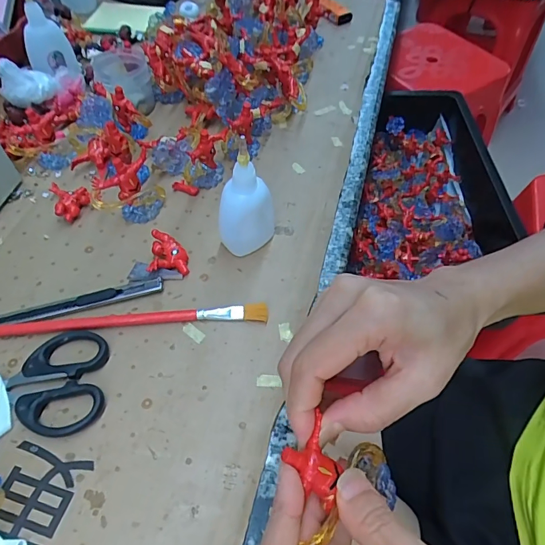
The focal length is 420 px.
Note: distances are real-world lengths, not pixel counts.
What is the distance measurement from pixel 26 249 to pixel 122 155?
113 mm

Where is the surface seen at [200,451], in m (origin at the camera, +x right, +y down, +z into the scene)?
(-0.043, 0.108, 0.249)

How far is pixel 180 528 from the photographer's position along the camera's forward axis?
227 millimetres

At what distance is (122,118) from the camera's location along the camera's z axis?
404mm

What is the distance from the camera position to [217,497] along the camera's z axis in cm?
23.6

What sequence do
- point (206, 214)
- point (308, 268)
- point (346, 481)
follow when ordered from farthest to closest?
point (206, 214) → point (308, 268) → point (346, 481)

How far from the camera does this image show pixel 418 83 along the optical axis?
96.2 centimetres

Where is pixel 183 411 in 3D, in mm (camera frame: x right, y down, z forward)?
(-56, 88, 262)

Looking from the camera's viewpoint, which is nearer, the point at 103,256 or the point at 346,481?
the point at 346,481

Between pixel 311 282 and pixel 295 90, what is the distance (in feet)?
0.71

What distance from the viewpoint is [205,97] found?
40.8 centimetres

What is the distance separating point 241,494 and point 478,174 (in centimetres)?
64.8

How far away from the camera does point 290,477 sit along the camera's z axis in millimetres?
181

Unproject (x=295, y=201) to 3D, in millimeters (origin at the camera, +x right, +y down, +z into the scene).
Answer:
(20, -63, 365)

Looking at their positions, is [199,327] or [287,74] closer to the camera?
[199,327]

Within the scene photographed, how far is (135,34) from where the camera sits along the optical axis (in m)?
0.53

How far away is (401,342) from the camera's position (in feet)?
0.63

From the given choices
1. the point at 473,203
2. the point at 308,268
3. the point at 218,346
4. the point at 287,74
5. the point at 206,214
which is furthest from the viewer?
the point at 473,203

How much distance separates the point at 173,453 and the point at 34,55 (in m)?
0.43

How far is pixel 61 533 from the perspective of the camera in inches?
8.88

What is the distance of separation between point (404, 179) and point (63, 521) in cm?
66.0

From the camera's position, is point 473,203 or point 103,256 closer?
point 103,256
